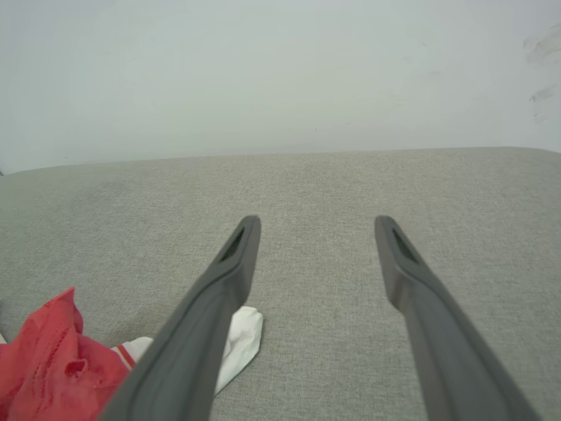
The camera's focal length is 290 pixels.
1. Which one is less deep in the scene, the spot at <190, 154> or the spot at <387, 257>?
I'd say the spot at <387, 257>.
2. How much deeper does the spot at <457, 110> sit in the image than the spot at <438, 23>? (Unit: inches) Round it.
Something like 3 inches.
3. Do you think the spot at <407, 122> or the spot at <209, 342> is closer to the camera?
That would be the spot at <209, 342>.
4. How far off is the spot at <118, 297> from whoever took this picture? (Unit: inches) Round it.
I'd say 11 inches.
